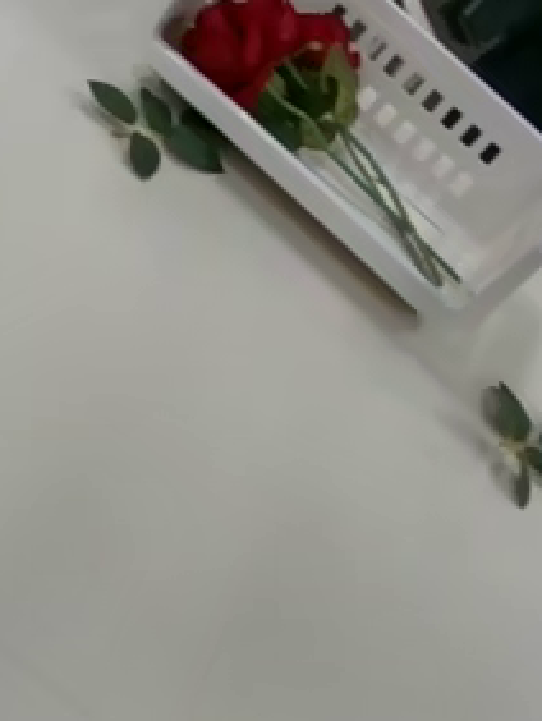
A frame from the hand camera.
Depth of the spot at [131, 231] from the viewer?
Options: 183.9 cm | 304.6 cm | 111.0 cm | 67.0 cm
67.0 cm
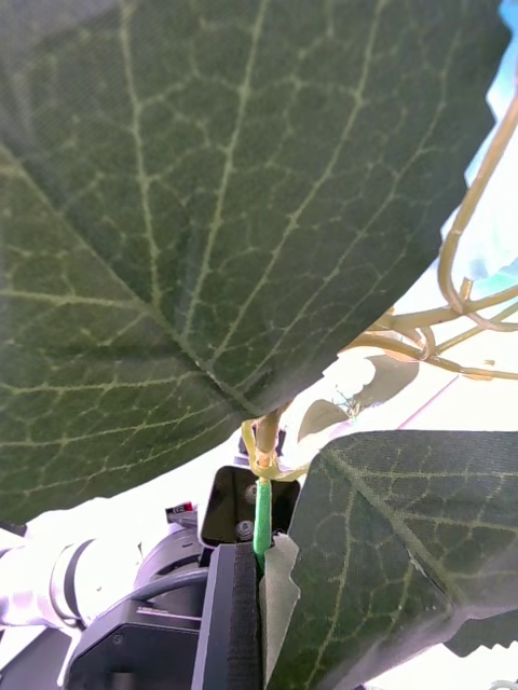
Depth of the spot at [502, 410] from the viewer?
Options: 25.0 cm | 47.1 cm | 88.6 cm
47.1 cm
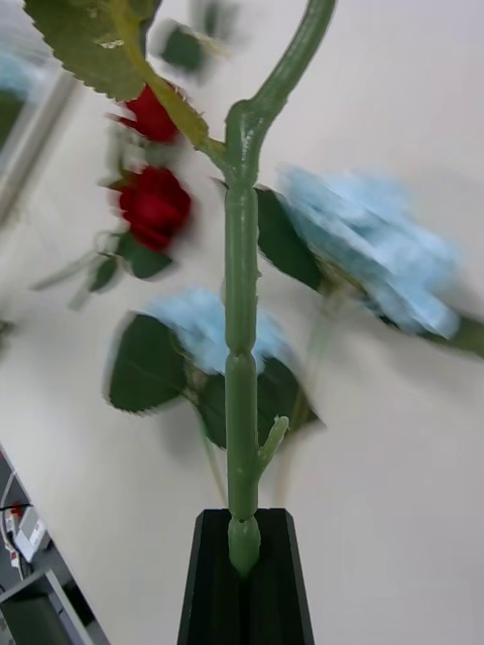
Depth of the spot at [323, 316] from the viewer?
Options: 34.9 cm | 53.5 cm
34.9 cm
